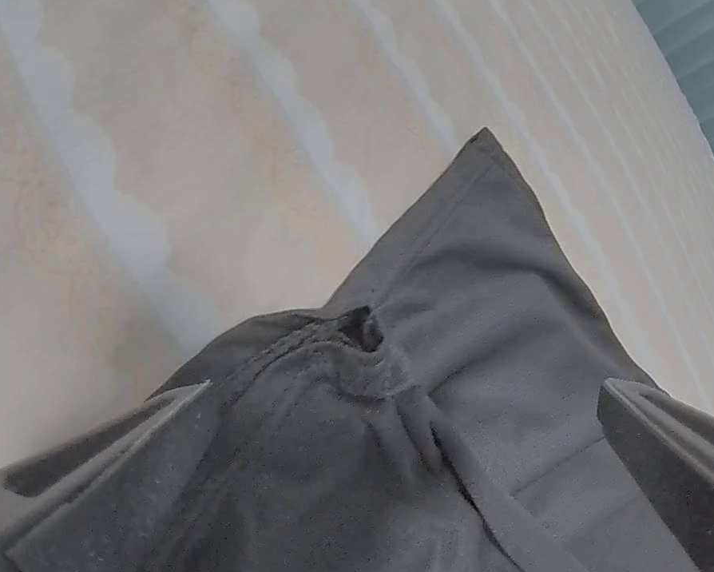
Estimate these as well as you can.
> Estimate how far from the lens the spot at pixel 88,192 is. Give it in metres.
0.107 metres.
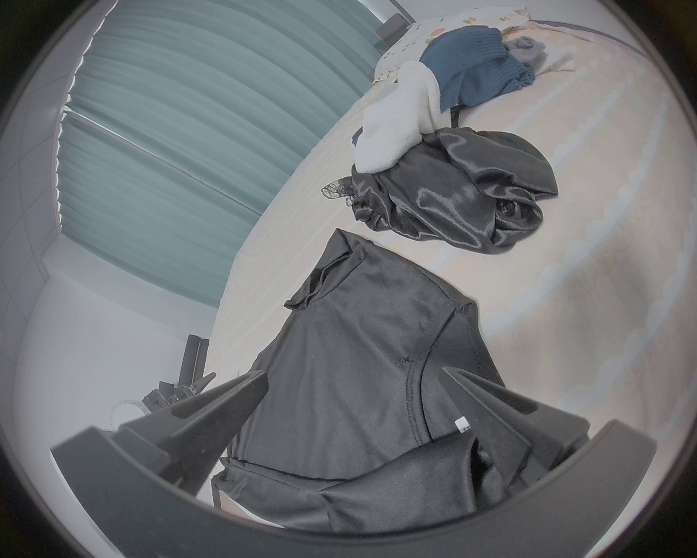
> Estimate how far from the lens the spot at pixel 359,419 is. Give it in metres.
0.150 metres.
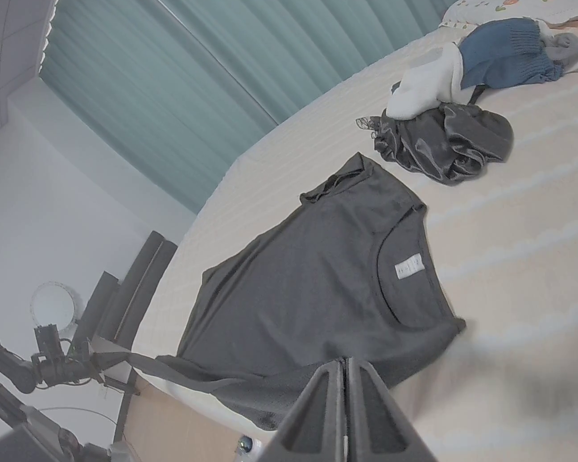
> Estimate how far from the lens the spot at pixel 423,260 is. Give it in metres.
0.217 metres.
